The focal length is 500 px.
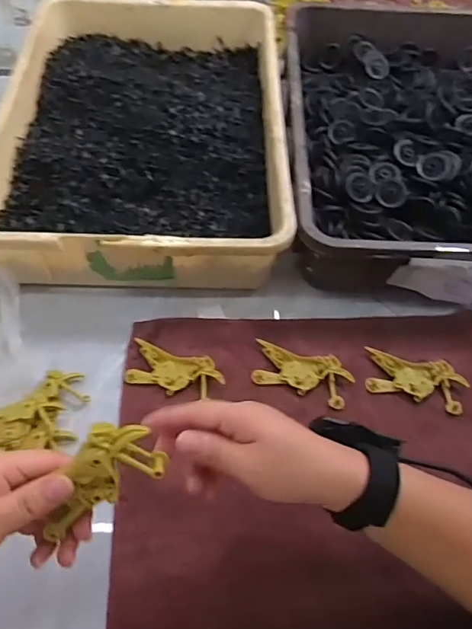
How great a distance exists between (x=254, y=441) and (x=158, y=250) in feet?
0.825

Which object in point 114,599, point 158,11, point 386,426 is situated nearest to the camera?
point 114,599

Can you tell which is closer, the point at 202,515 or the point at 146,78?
the point at 202,515

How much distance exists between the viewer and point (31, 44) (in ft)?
2.286

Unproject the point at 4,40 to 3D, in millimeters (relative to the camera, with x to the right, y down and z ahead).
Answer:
(-399, -471, 869)

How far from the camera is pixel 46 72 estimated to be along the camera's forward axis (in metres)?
0.731

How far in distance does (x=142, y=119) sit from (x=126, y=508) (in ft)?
1.599

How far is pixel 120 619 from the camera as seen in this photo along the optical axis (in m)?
0.406

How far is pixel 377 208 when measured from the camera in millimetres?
610

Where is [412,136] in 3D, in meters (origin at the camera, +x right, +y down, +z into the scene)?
(0.224, -0.226, 0.647)

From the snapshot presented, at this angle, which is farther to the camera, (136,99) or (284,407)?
(136,99)

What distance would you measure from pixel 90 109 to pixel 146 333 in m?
0.338

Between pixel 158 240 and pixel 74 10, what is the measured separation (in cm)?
51.3

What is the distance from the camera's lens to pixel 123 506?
448 mm

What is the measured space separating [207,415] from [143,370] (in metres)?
0.192

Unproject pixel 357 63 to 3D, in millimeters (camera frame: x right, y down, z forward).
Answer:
(196, -408, 828)

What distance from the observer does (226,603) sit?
0.426 metres

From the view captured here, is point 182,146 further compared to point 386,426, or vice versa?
point 182,146

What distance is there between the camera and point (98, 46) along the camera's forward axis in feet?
2.554

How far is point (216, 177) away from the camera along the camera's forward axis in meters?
0.662

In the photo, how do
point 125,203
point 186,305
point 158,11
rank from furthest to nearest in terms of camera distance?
point 158,11 → point 125,203 → point 186,305

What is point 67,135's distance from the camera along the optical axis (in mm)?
653

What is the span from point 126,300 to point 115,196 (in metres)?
0.145
